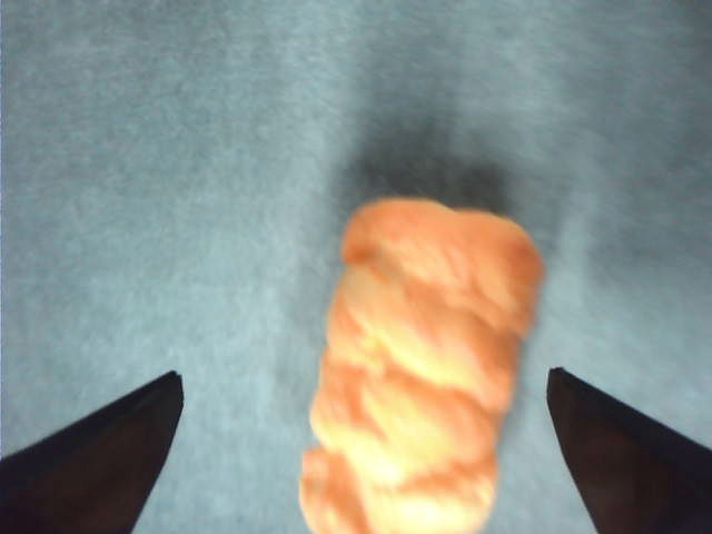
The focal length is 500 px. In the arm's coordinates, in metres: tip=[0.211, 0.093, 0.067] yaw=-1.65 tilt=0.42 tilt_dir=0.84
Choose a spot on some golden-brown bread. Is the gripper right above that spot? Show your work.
Golden-brown bread: pixel (428, 368)
Spot straight below the gripper: (376, 377)
Error right in the picture ≈ 0.013 m
Error up in the picture ≈ 0.003 m
Picture right, in the arm's axes = (cos(yaw), sin(yaw)) = (cos(-1.65), sin(-1.65)) = (-0.079, -0.997)
Picture up, in the arm's axes = (-sin(yaw), cos(yaw)) = (0.997, -0.079)
Move = error right · picture right + error up · picture up = 0.013 · (-0.079, -0.997) + 0.003 · (0.997, -0.079) = (0.002, -0.013) m
New position = tip + move = (0.211, 0.093) + (0.002, -0.013) = (0.213, 0.080) m
Distance to move = √(0.002² + (-0.013)²) = 0.013 m
Lined up (within 0.02 m)? 0.013 < 0.02, so yes
